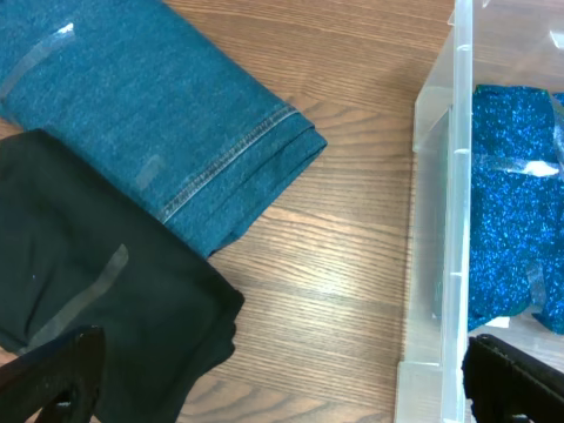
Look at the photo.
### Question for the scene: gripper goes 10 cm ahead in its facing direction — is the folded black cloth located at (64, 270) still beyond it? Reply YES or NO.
YES

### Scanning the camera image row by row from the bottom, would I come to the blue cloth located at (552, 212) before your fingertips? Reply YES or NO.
NO

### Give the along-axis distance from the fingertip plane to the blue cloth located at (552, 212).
8.6 in

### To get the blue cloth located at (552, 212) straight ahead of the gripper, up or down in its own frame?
Down

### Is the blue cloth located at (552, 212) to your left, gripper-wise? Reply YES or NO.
NO

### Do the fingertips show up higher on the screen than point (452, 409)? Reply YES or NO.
YES

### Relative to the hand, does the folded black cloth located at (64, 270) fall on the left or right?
Left

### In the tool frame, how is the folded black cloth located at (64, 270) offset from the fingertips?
Left 7.0 in, then down 4.0 in, then forward 7.0 in

